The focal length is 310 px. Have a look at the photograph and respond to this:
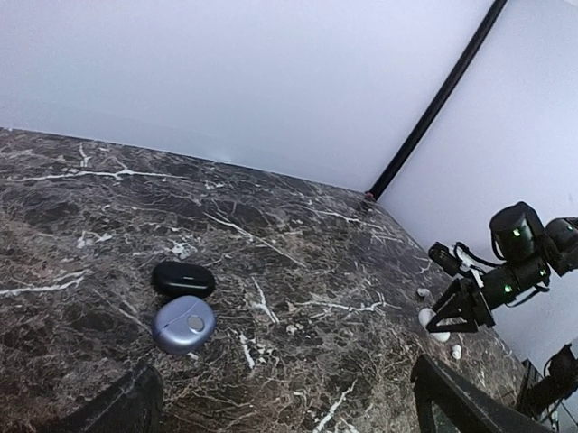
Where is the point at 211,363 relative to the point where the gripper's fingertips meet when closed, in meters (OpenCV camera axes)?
(-0.066, 0.077, 0.162)

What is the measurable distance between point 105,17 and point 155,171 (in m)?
0.26

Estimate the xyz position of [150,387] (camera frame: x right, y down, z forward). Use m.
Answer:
(-0.040, 0.051, 0.079)

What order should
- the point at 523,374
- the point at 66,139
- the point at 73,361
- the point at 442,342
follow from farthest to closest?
the point at 523,374
the point at 442,342
the point at 66,139
the point at 73,361

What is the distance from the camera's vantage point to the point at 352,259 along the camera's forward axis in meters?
0.55

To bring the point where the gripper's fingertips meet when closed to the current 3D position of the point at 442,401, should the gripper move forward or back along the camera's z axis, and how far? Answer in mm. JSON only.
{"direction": "back", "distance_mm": 26}

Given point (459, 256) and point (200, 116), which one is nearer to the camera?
point (459, 256)

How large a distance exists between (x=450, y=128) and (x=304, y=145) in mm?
495

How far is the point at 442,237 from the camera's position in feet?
2.79

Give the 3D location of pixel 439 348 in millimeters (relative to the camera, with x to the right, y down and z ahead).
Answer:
(269, 224, 450)

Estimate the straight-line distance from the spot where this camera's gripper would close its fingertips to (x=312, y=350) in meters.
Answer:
0.26

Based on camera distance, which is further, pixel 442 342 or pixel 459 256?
pixel 442 342

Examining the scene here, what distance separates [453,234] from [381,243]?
0.31 metres

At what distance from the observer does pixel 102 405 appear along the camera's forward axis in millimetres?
61

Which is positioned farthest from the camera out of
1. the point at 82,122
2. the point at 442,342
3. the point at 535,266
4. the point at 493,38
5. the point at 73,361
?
the point at 493,38

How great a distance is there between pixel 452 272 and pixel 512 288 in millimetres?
100

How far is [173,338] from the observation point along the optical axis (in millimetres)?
229

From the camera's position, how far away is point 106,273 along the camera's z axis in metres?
0.27

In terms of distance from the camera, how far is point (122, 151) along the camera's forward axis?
0.45 metres

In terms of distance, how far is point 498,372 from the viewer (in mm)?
475

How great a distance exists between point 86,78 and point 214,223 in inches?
12.52

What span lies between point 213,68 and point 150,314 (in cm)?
42.6

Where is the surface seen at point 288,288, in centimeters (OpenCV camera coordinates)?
(0.9, 9.2, 39.7)

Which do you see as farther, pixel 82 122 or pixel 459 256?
pixel 82 122

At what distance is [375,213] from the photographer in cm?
83.9

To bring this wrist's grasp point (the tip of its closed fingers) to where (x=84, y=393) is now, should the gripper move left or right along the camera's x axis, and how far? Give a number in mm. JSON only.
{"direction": "left", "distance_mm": 148}

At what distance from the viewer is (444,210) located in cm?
85.0
